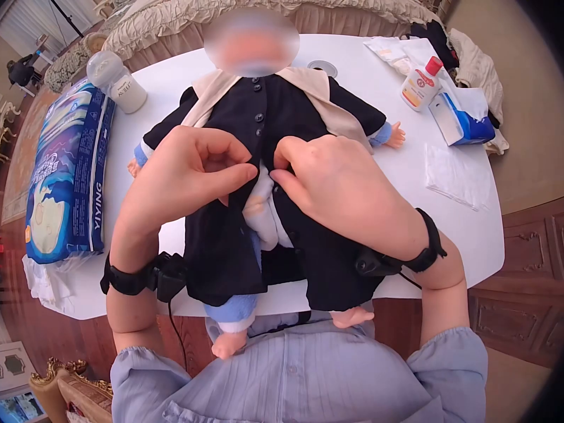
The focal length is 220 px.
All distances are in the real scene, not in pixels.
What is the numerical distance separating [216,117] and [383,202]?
8.13 inches

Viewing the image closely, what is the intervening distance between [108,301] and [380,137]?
1.450ft

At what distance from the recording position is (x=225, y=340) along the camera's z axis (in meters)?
0.229

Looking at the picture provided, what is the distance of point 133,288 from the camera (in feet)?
0.542

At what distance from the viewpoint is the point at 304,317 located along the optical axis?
355 mm

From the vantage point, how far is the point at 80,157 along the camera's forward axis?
232 mm

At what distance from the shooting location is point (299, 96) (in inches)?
9.28

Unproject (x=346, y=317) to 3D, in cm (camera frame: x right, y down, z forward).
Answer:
(8.9, 14.1, 25.5)

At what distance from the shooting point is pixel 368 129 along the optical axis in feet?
0.919

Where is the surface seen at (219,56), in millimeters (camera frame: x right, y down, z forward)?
(-83, -224, 241)

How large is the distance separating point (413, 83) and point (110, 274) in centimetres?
52.7

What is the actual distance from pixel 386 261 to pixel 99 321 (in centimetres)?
48.7

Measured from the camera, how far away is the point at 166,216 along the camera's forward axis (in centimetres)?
14.3

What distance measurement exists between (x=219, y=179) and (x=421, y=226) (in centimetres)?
18.4

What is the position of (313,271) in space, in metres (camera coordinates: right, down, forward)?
(0.035, 0.065, 0.227)

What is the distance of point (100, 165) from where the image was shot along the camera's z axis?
28.7 cm

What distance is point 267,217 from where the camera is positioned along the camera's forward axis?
0.216 metres

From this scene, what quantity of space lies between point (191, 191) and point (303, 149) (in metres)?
0.087
